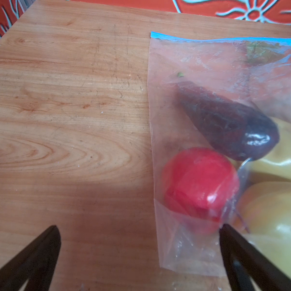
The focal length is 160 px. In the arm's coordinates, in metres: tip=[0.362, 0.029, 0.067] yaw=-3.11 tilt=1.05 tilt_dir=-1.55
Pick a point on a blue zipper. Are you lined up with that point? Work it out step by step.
Blue zipper: pixel (230, 39)
Going straight down, the gripper lands at: (135, 240)
Error right in the image ≈ 0.177 m
Error up in the image ≈ 0.306 m
Image right, in the arm's axes = (cos(yaw), sin(yaw)) = (cos(-3.11), sin(-3.11)) = (-1.000, -0.032)
Image up, in the arm's axes = (-sin(yaw), cos(yaw)) = (0.032, -1.000)
Move = error right × image right + error up × image up = 0.177 × (-1.000, -0.032) + 0.306 × (0.032, -1.000) = (-0.167, -0.312) m
New position = tip + move = (0.362, 0.029) + (-0.167, -0.312) = (0.195, -0.283) m
Distance to move = √((-0.167)² + (-0.312)²) = 0.354 m
Lined up (within 0.02 m)? 0.354 ≥ 0.02, so no
